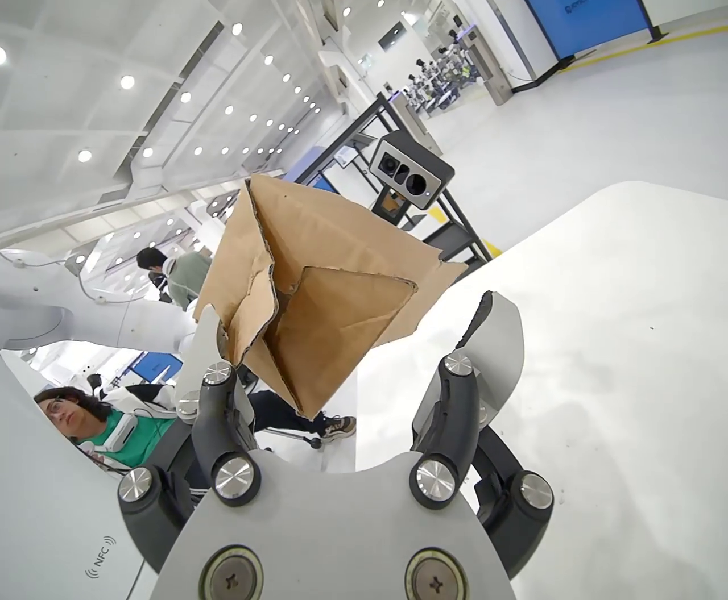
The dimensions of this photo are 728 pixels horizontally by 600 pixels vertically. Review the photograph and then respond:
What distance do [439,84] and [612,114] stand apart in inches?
144.50

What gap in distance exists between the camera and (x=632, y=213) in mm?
364

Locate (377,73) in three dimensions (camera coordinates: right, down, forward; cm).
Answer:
(56.3, -412.8, 484.4)

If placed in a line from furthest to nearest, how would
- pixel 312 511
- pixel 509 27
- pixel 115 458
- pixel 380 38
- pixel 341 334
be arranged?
pixel 380 38 > pixel 509 27 > pixel 115 458 > pixel 341 334 > pixel 312 511

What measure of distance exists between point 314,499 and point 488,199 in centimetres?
269.1

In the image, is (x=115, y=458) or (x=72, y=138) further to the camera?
(x=72, y=138)

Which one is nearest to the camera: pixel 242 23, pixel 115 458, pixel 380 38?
pixel 115 458

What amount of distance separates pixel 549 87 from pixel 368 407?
14.300 feet

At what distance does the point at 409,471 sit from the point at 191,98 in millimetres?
5618

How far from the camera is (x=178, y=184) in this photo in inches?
208.05

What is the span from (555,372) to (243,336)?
13.77 inches

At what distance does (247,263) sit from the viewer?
0.429ft

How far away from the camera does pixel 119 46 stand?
270.9cm

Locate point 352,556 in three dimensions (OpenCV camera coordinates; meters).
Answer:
(0.001, 0.048, 0.049)

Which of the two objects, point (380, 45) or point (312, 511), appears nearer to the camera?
point (312, 511)

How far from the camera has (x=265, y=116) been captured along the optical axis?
536.3 centimetres

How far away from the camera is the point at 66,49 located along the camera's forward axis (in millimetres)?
2318

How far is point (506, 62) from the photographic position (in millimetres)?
3278

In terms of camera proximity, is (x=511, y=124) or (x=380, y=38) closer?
(x=511, y=124)

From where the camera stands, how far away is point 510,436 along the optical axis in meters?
0.29

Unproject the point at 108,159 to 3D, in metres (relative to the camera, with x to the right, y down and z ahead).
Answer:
(-3.413, -1.975, 3.797)

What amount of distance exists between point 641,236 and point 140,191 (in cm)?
624.4

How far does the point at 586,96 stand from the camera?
2223mm
